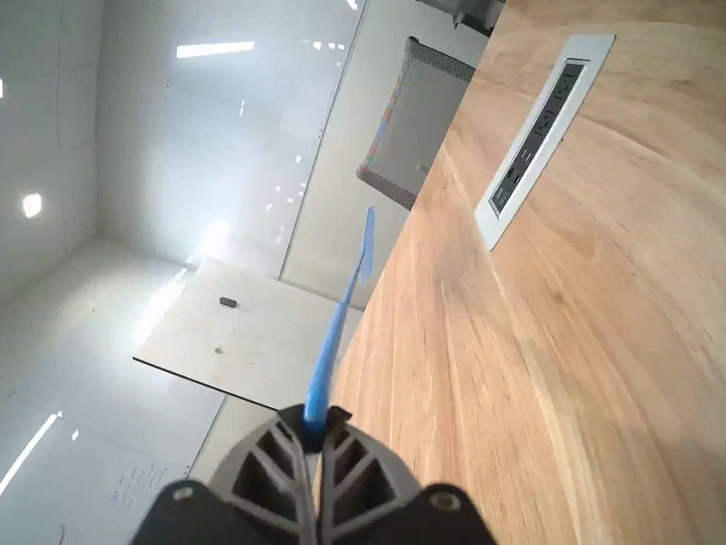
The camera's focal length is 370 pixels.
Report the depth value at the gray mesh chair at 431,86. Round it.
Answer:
96 cm.
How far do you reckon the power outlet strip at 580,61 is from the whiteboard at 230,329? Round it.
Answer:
246 cm.
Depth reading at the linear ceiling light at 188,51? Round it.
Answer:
239 cm.
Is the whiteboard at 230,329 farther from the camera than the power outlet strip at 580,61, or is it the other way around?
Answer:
The whiteboard.
